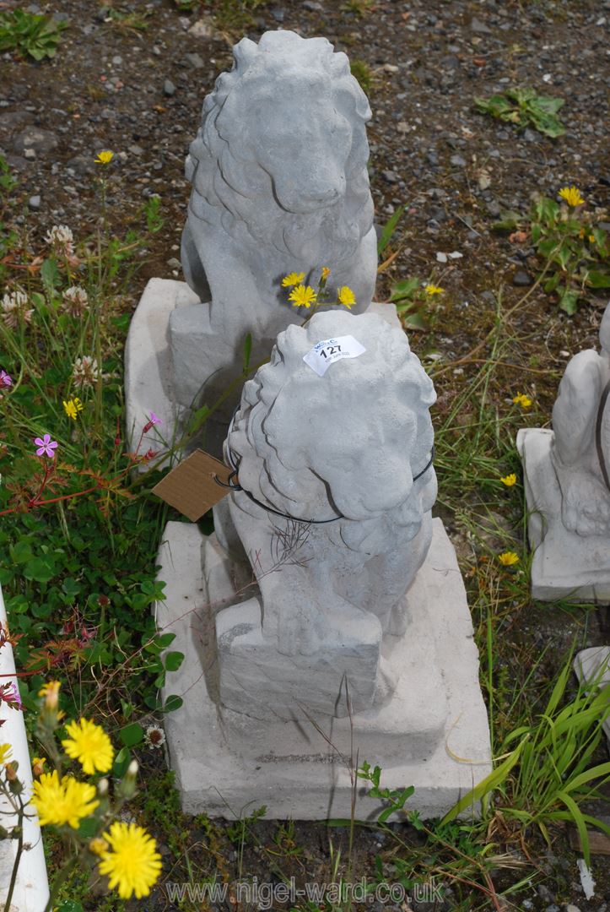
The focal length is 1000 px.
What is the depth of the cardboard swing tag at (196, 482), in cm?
212.7
